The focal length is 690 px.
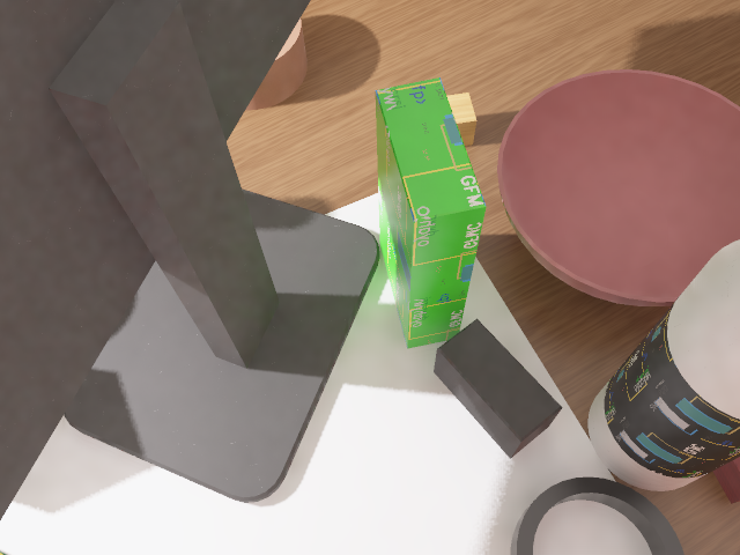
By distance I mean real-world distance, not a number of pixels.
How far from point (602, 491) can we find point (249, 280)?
250 millimetres

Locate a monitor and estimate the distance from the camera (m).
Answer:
(46, 245), 0.274 m

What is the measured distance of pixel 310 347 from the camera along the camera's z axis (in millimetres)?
486

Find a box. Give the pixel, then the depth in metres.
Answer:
[426,209], 0.346 metres

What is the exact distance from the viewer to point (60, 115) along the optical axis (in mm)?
258

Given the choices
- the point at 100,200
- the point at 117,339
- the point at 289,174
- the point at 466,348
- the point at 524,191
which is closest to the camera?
the point at 100,200

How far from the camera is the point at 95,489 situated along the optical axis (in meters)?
0.45

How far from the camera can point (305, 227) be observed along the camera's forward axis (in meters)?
0.53

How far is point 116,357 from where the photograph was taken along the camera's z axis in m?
0.49

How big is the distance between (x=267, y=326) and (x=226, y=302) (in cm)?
9.2

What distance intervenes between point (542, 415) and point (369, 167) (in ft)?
0.82

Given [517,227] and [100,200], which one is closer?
[100,200]

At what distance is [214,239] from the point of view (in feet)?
1.19

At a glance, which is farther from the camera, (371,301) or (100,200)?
(371,301)

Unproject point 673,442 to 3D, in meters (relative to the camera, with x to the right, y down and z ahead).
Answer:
(0.156, 0.085, 0.367)

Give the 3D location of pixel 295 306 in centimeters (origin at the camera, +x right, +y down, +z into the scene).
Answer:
(-5.4, 2.1, 50.1)

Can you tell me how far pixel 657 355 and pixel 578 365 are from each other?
0.14m

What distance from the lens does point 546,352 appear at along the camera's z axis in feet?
1.61

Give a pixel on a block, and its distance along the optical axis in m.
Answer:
(495, 387), 0.432 m

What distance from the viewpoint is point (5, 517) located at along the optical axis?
1.465 ft
